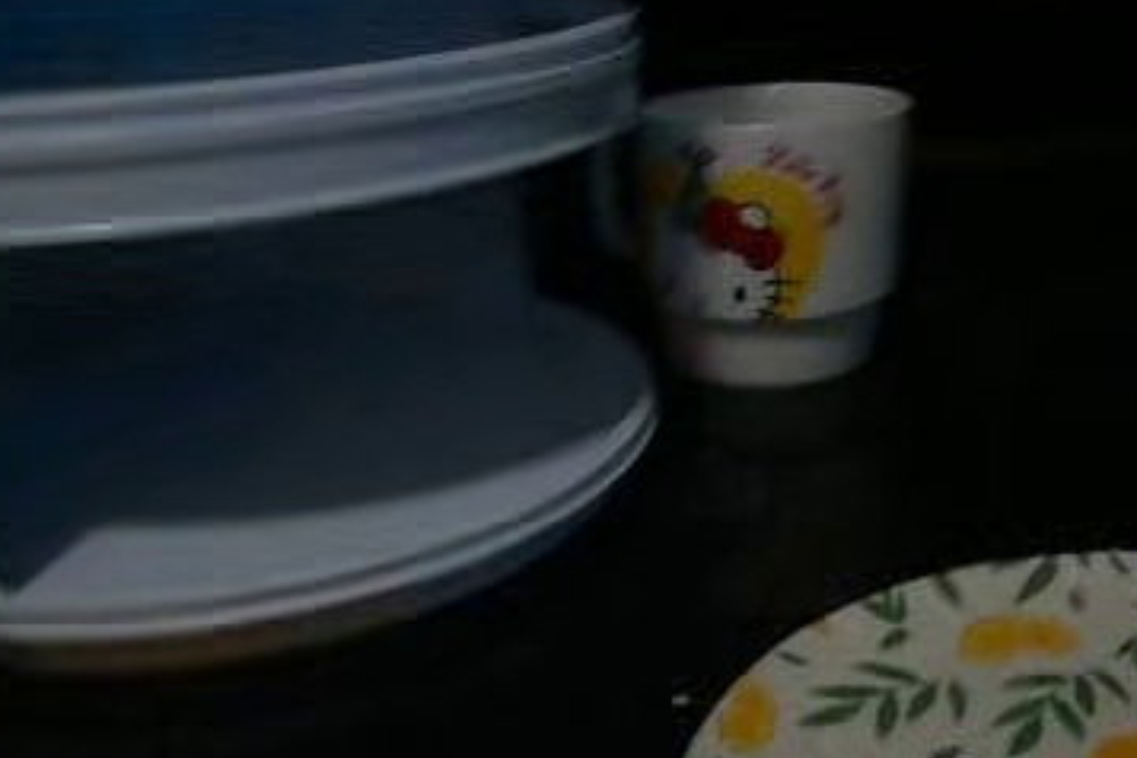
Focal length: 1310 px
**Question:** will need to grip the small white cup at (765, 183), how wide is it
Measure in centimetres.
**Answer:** Maybe 7.9 cm.

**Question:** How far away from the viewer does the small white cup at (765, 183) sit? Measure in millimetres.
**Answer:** 378 mm, roughly.

